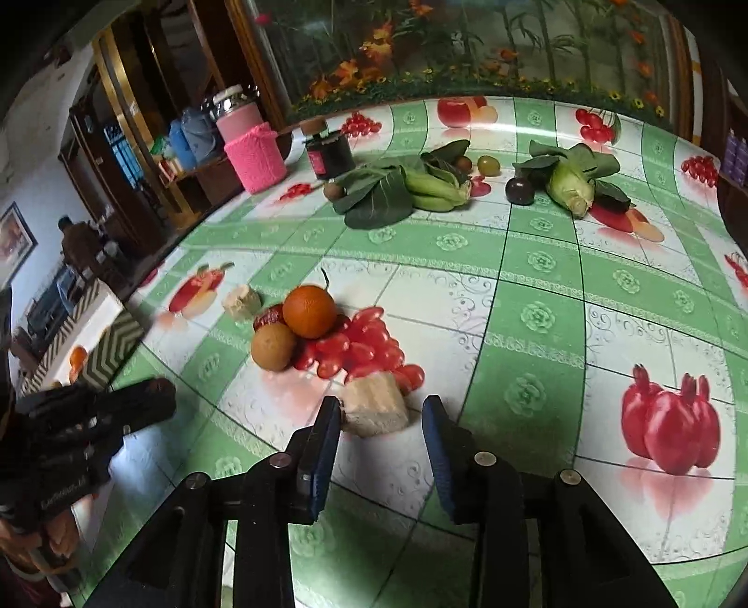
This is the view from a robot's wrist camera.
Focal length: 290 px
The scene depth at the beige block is 11 cm.
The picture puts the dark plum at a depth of 21 cm.
